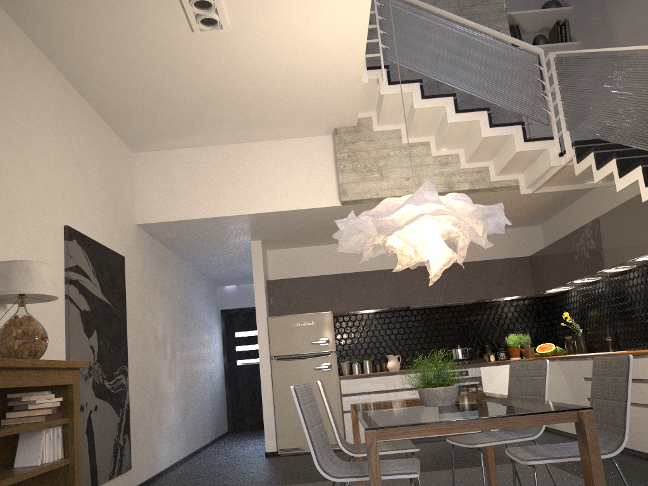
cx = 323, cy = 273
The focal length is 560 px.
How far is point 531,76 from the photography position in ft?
17.0

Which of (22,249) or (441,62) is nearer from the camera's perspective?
(22,249)

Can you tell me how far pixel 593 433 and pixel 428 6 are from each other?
14.2 ft

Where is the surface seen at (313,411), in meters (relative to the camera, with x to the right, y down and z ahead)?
(-0.06, 0.75, 3.07)

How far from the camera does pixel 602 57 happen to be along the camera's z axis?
418cm

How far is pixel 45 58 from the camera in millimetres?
4296

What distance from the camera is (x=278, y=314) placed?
24.4ft

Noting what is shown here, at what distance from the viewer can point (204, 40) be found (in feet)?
14.1

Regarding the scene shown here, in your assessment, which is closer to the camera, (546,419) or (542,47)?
(546,419)

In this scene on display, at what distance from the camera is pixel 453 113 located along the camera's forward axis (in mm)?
5184

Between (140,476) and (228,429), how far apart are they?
4.83 m

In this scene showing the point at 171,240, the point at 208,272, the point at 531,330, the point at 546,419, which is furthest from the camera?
the point at 208,272

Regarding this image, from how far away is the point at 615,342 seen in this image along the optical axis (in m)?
6.18

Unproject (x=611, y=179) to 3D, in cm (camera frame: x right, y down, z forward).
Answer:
(300, -99, 585)

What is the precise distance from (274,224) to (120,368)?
2.43 m

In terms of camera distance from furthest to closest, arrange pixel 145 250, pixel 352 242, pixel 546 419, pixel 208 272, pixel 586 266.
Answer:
1. pixel 208 272
2. pixel 145 250
3. pixel 586 266
4. pixel 352 242
5. pixel 546 419

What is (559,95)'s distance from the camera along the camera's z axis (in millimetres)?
4945

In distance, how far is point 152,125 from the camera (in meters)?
5.62

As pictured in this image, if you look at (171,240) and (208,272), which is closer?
(171,240)

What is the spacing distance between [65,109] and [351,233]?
283 centimetres

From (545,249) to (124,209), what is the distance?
196 inches

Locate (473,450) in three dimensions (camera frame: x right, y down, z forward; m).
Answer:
(1.58, 1.87, 5.93)

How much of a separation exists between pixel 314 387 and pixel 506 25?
4748 mm
